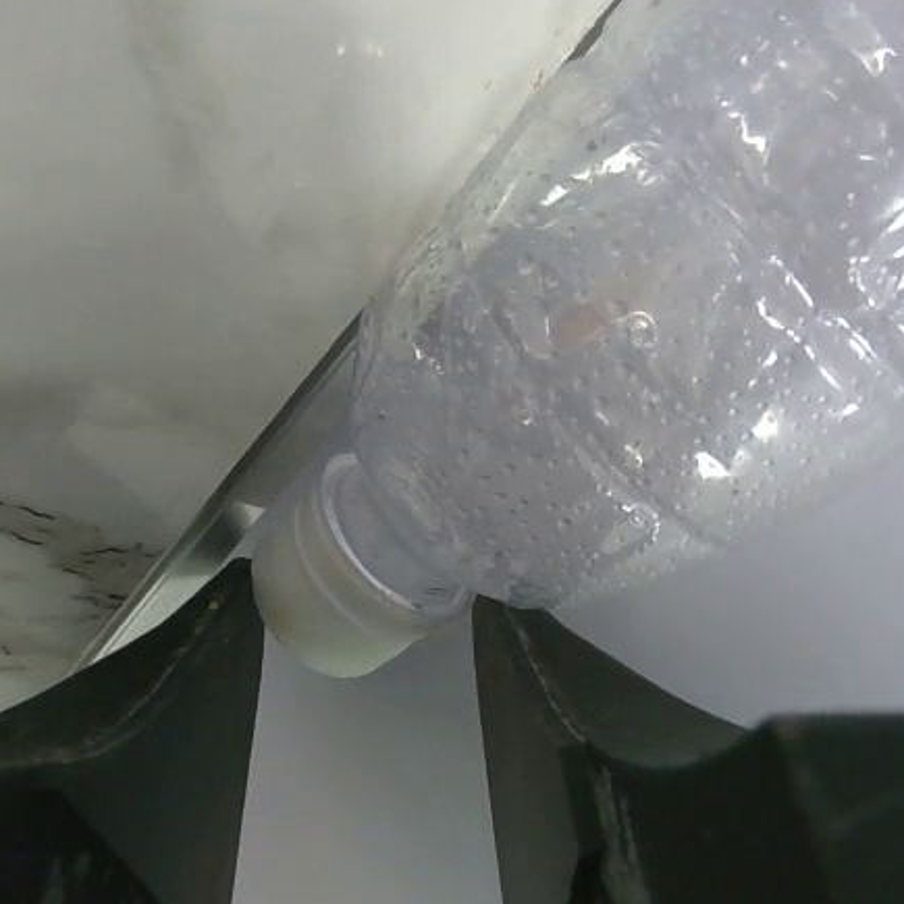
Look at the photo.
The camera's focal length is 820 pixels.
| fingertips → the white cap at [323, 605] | 1.3 in. |
